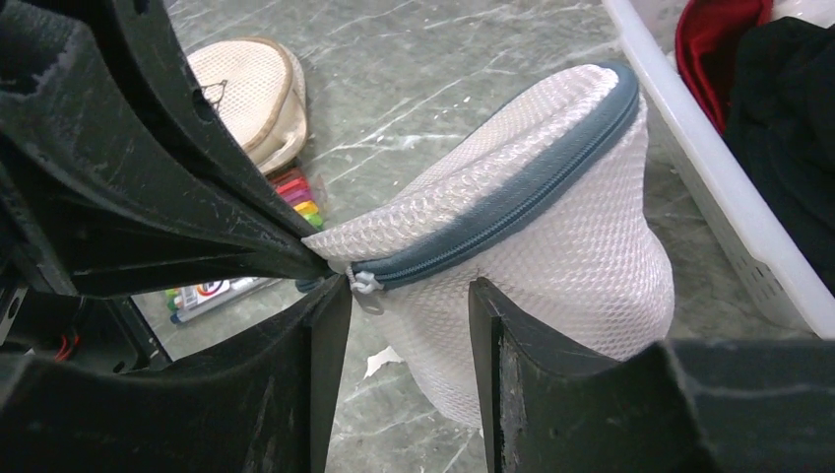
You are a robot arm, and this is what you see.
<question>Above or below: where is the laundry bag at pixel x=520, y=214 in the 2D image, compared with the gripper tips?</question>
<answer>Above.</answer>
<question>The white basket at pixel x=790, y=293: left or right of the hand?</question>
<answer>Right.</answer>
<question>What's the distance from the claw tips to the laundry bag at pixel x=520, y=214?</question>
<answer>0.05 m.</answer>
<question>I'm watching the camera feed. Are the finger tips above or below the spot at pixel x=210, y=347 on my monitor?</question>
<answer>Above.</answer>
